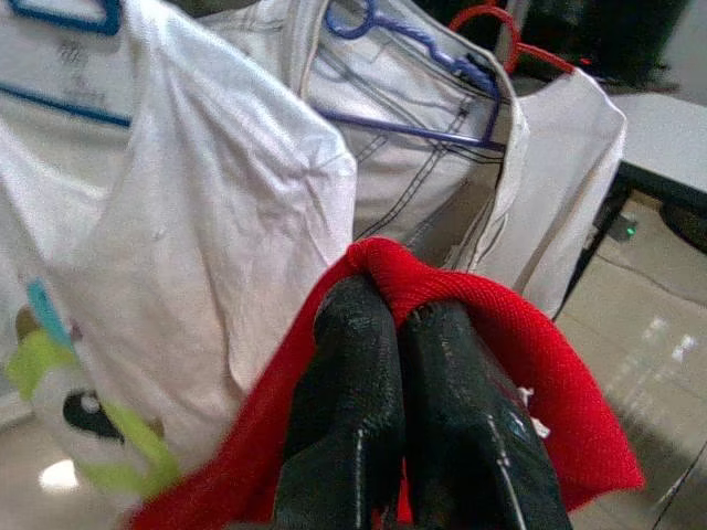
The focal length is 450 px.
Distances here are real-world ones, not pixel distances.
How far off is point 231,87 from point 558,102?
14.57 inches

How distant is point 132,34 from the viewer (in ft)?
0.775

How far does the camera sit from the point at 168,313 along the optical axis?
33.7cm

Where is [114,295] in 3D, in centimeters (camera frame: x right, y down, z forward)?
(-18.3, 2.2, 33.4)

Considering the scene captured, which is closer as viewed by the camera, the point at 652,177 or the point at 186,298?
the point at 186,298

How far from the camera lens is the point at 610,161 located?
0.492m

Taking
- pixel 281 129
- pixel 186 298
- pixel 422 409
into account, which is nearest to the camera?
pixel 422 409

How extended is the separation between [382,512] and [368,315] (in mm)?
29

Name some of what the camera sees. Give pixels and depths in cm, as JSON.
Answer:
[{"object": "red garment", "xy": [497, 341], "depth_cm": 8.3}]

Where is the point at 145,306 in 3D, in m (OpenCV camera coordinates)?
(-0.160, 0.031, 0.337)

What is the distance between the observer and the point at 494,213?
35.6cm

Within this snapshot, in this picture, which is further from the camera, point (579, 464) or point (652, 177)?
point (652, 177)

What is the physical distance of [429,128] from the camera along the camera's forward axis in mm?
408

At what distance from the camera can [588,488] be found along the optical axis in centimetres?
8.1

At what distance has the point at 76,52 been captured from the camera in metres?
0.261

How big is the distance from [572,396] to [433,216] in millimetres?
379

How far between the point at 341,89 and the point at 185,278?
0.702ft

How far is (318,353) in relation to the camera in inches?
2.82
